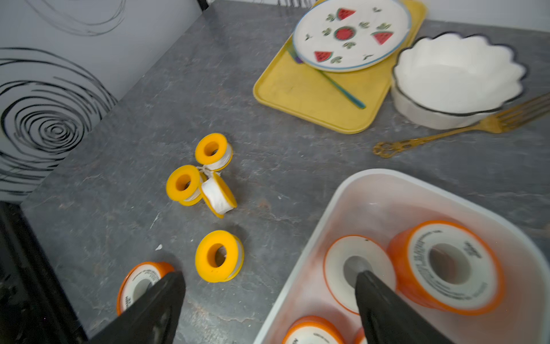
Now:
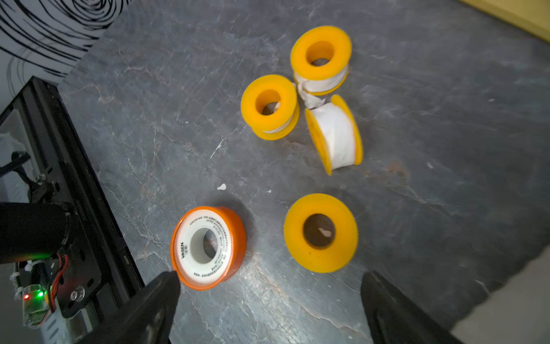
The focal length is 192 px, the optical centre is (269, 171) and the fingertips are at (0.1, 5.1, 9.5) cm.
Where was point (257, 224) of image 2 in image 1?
[184, 266]
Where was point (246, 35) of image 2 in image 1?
[172, 142]
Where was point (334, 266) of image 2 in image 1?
[226, 274]
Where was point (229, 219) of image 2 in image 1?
[161, 266]
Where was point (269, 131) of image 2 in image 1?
[187, 199]
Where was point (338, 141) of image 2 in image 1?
[214, 197]
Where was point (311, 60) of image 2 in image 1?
[208, 152]
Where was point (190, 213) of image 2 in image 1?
[132, 271]
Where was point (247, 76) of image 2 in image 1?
[174, 167]
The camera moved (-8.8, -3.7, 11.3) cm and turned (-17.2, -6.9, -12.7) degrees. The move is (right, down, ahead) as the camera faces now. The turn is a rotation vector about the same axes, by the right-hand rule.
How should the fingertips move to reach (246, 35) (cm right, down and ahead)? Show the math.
Match in image 1: (172, 142)
Lens distortion: small
Without the rotation = (172, 142) rotated by (17.2, 6.9, 12.7) degrees = (206, 62)
Parallax in x = 206 − 246 = -40 px
Pixels from centre = 206 − 269 = -63 px
Depth = (focal length × move right − pixels from centre × move ahead) ÷ parallax = (192 × (-8.8) − (-63) × 11.3) ÷ (-40) = (-1689.6 − (-711.9)) ÷ (-40) = -977.7 ÷ (-40) = 24.4 cm
Right of the camera ≈ -2.9 cm
Down from the camera ≈ -16.1 cm
From the fingertips = (right, down, depth) − fingertips = (-2.9, -16.1, 24.4) − (0.1, 5.1, 9.5) = (-3.0, -21.2, 14.9) cm
Would closing now pinch that exact spot? no
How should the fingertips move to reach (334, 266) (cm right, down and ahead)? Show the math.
Match in image 1: (226, 274)
Lens distortion: small
Without the rotation = (226, 274) rotated by (17.2, 6.9, 12.7) degrees = (240, 199)
Parallax in x = 240 − 334 = -94 px
Pixels from centre = 240 − 269 = -29 px
Depth = (focal length × move right − pixels from centre × move ahead) ÷ parallax = (192 × (-8.8) − (-29) × 11.3) ÷ (-94) = (-1689.6 − (-327.7)) ÷ (-94) = -1361.9 ÷ (-94) = 14.5 cm
Right of the camera ≈ 4.9 cm
Down from the camera ≈ 6.7 cm
From the fingertips = (right, down, depth) − fingertips = (4.9, 6.7, 14.5) − (0.1, 5.1, 9.5) = (4.8, 1.6, 5.0) cm
Would closing now pinch that exact spot? no
